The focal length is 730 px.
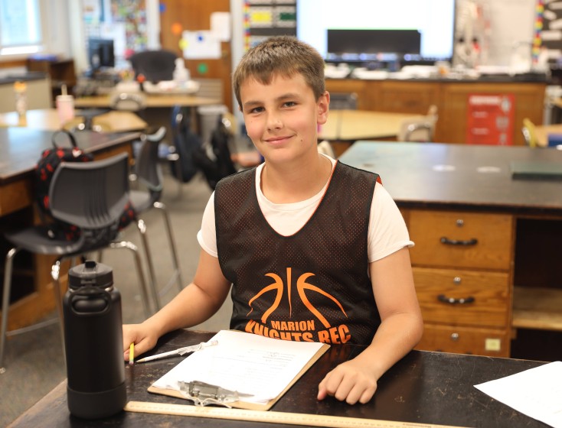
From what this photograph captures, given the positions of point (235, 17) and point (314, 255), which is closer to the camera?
point (314, 255)

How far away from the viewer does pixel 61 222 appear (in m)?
2.97

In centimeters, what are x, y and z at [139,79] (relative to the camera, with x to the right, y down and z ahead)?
(-135, -129, 693)

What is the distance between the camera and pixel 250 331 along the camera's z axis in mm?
1500

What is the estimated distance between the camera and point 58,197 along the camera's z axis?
2875mm

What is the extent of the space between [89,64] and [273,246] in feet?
24.1

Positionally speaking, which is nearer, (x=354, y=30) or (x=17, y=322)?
(x=17, y=322)

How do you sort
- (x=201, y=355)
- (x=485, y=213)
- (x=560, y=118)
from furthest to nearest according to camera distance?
(x=560, y=118)
(x=485, y=213)
(x=201, y=355)

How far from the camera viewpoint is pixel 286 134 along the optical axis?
1.43 m

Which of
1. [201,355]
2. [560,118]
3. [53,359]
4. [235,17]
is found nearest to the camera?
[201,355]

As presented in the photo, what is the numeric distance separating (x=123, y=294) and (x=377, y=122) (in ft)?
7.11

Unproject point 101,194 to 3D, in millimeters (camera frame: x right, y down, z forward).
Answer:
(-737, -80, 2975)

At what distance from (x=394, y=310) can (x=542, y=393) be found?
1.12 feet

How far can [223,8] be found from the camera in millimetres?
9109

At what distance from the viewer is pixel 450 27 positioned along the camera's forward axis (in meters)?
8.12

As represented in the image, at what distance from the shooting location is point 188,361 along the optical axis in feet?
4.22

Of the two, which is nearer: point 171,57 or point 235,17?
point 171,57

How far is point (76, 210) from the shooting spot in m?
2.92

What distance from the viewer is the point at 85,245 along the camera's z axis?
2957mm

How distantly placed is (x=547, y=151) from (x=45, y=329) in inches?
99.4

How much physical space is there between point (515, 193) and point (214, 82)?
23.7 ft

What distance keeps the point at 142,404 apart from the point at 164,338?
11.0 inches

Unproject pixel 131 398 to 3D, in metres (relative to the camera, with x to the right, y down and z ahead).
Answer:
(-0.24, 0.30, 1.16)
